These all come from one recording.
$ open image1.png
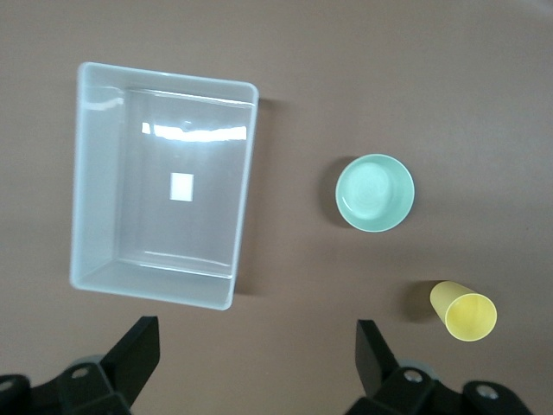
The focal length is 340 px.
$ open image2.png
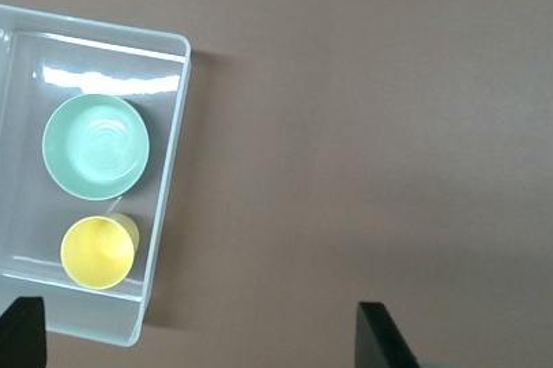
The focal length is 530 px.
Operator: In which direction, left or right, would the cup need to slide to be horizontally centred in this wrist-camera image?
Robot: right
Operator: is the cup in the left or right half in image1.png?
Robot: right
